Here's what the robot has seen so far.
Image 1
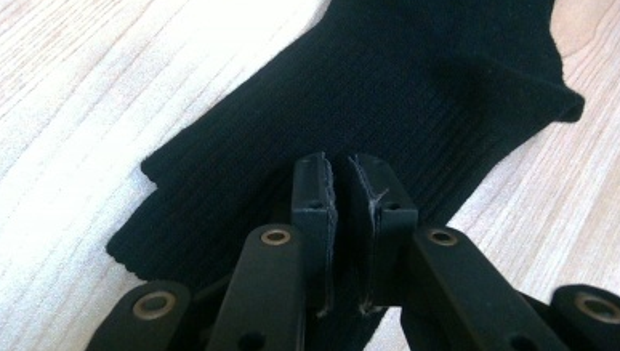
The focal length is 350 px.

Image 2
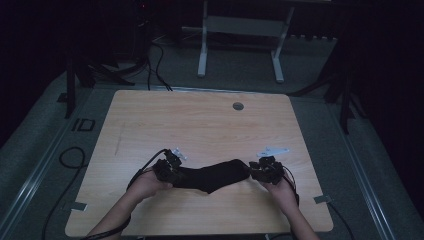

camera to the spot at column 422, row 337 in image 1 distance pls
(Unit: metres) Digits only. 0.069
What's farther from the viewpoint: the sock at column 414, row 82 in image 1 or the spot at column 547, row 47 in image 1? spot at column 547, row 47 in image 1
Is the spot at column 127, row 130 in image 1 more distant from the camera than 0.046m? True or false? true
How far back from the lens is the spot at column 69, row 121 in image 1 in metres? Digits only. 0.104
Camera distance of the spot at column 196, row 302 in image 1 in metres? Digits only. 0.062
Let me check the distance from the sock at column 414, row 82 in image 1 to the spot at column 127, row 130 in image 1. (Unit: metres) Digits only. 0.093
